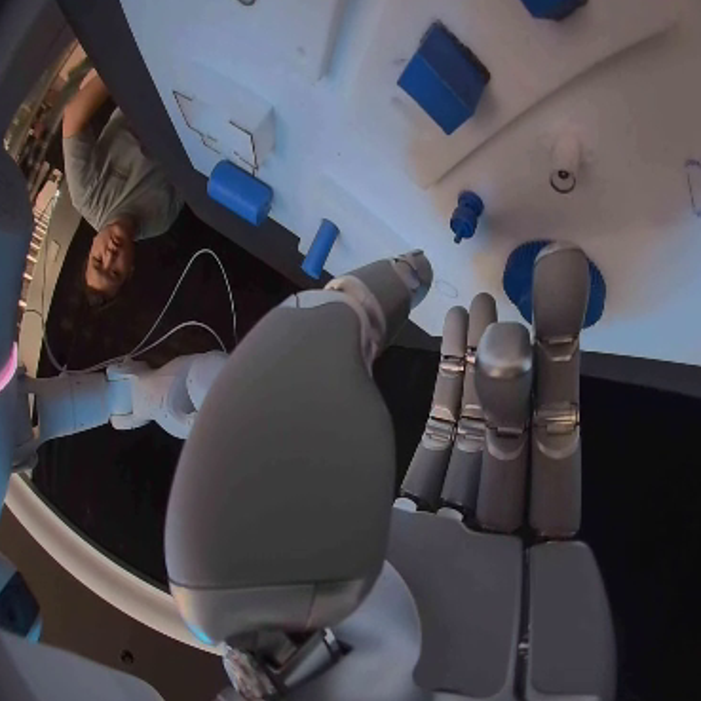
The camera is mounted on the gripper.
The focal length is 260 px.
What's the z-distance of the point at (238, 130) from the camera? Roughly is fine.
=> 5 inches
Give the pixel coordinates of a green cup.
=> Not visible
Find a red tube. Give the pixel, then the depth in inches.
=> Not in the image
